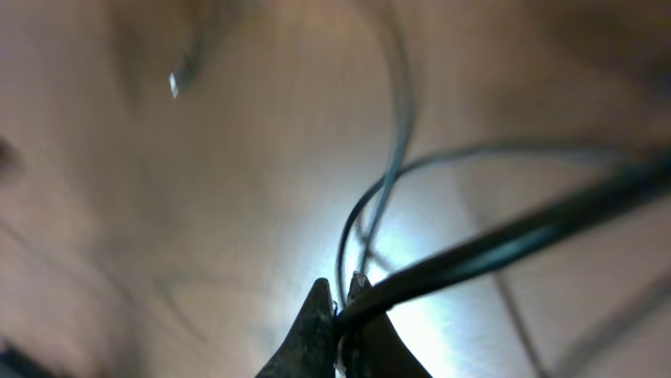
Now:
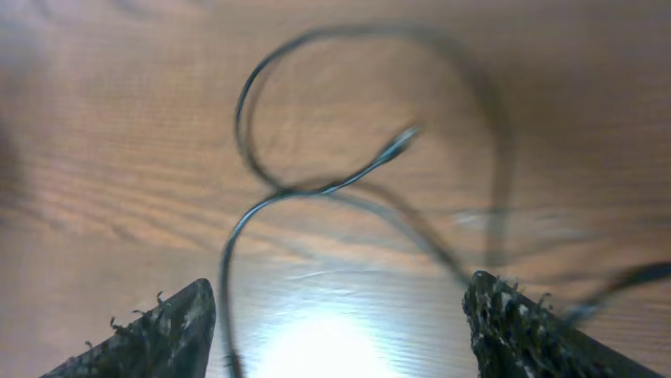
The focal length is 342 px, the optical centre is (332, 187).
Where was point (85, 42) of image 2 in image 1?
out of view
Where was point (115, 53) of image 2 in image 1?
out of view
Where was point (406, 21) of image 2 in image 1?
out of view
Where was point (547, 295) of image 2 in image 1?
out of view
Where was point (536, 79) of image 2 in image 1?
out of view
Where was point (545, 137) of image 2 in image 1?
out of view
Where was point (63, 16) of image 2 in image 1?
out of view
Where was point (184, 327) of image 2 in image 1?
on the gripper
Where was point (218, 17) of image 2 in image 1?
out of view
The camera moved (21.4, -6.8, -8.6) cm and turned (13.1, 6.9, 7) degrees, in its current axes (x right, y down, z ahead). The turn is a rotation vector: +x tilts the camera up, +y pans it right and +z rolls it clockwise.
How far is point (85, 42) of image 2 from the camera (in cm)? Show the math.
In image 1: out of view, so can't triangulate
Estimated depth ≈ 35.1 cm
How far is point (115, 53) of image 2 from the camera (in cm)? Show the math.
In image 1: out of view, so can't triangulate
Estimated depth ≈ 34.0 cm
